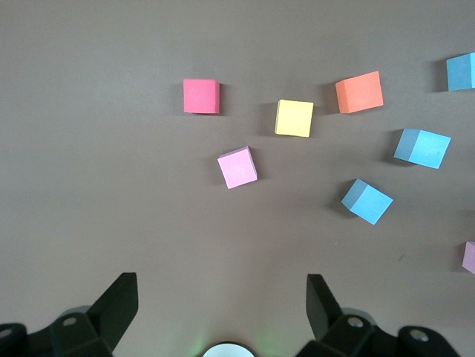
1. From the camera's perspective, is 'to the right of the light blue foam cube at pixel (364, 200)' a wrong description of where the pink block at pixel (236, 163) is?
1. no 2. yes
2. yes
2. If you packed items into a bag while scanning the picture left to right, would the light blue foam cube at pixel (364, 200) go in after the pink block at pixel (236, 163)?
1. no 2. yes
2. yes
